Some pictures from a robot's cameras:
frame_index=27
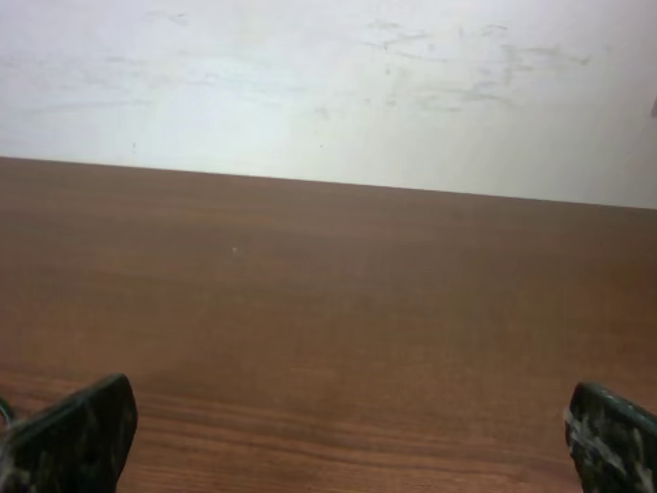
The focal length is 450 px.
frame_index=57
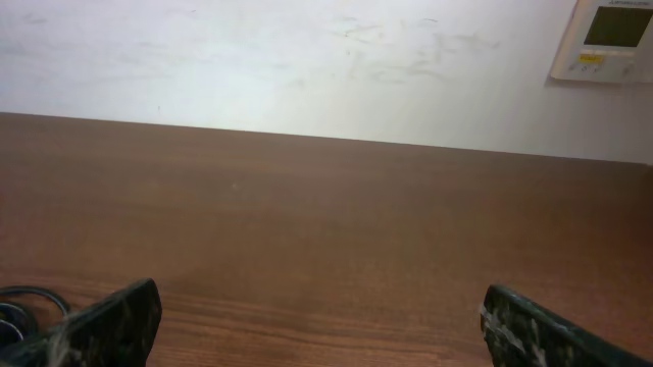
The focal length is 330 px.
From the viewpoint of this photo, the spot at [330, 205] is 43.5 cm away.
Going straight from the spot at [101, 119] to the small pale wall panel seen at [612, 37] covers 88.8 cm.
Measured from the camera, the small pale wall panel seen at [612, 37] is 50.0 cm away.
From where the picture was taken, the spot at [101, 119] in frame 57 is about 63.8 cm away.
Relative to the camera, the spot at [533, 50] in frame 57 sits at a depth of 52.6 cm.
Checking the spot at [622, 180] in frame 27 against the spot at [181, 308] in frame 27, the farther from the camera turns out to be the spot at [622, 180] in frame 27.
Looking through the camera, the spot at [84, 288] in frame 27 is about 40.7 cm away.
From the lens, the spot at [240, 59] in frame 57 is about 56.5 cm away.
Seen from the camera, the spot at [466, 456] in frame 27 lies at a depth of 26.7 cm.
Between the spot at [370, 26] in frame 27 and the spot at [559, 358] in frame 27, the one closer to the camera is the spot at [559, 358] in frame 27.
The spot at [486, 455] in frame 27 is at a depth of 26.8 cm.
